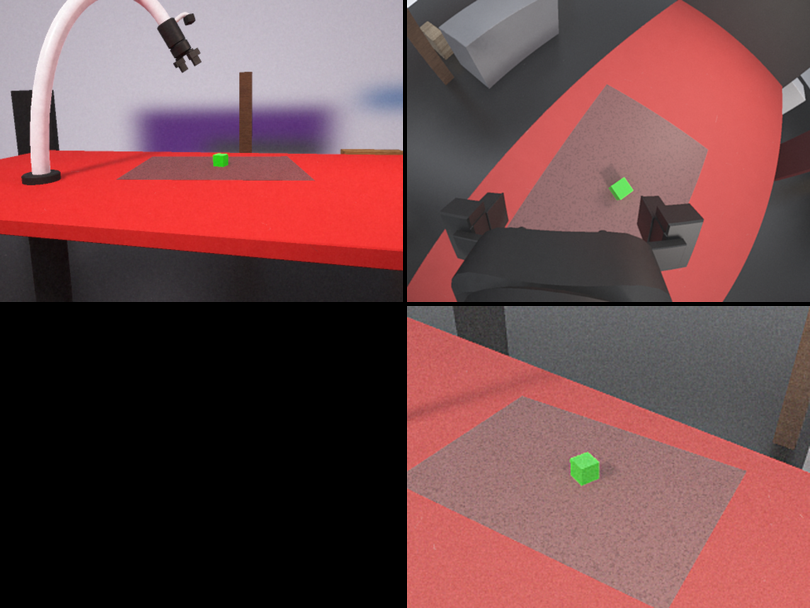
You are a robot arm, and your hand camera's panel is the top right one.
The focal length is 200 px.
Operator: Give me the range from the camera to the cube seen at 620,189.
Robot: 0.414 m.
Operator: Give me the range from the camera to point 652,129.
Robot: 0.511 m.
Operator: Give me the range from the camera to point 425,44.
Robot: 0.789 m.
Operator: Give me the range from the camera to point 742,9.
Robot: 0.630 m.
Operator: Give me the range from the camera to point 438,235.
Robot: 0.901 m.
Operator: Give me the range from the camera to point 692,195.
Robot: 0.480 m.
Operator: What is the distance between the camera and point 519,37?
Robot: 1.183 m.
